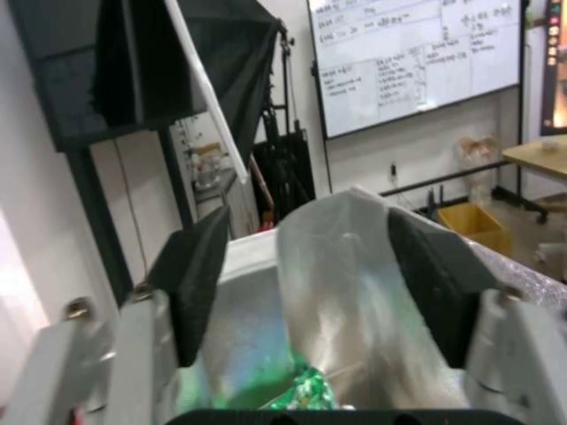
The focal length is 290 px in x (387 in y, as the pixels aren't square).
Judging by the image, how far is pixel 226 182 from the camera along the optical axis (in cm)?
177.0

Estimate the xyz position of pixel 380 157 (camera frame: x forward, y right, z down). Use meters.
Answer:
(2.519, 0.854, -0.387)

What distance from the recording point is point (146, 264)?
3.171 ft

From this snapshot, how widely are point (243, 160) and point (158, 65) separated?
0.366 m

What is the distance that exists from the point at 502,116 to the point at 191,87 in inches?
99.98

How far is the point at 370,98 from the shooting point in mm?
2161

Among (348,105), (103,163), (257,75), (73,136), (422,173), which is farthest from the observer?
(422,173)

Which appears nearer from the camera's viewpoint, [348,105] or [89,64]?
[89,64]

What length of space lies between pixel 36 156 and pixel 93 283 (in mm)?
277

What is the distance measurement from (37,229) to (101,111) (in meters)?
0.251

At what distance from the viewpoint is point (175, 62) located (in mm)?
1037

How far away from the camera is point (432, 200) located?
2.563 m

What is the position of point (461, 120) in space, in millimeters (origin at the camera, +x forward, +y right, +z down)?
(2425, 1519, -616)

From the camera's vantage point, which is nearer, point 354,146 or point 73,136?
point 73,136

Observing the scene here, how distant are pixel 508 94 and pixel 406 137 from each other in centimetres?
83.4

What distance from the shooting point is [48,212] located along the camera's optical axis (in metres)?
0.686

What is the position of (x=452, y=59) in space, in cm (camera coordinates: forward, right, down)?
(209.0, 124.6, -86.5)

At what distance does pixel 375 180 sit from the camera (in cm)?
258.1

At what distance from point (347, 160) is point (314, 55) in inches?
29.64

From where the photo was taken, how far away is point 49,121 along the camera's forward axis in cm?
58.9

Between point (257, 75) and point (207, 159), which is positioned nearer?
point (257, 75)

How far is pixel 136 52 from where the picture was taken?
0.812 m

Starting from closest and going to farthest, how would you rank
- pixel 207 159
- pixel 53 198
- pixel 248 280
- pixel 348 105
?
pixel 248 280 < pixel 53 198 < pixel 207 159 < pixel 348 105
